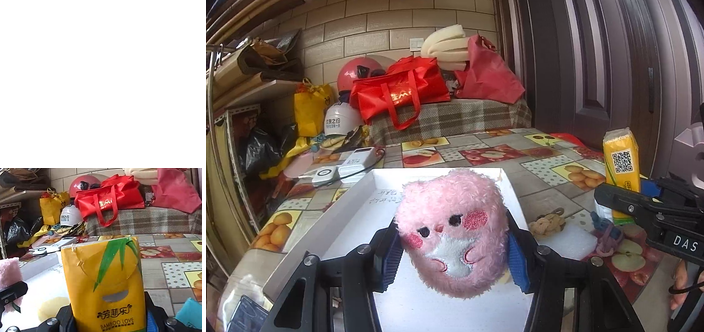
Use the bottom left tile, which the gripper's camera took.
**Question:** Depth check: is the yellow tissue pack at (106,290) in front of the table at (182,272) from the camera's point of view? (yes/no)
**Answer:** Yes

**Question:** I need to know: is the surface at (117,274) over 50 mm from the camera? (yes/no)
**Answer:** Yes

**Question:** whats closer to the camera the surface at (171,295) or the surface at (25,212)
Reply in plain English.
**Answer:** Between the surface at (171,295) and the surface at (25,212), the lens is nearest to the surface at (171,295).

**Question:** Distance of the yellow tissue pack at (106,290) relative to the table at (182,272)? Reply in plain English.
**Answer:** Going straight from the table at (182,272) to the yellow tissue pack at (106,290) covers 309 mm.

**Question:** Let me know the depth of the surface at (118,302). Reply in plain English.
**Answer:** In camera coordinates, the surface at (118,302) has a depth of 88 mm.

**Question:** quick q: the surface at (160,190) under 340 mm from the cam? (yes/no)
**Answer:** No

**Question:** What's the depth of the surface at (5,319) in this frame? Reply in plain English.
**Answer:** The z-distance from the camera to the surface at (5,319) is 215 mm.

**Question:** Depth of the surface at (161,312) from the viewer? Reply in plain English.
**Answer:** The depth of the surface at (161,312) is 81 mm.

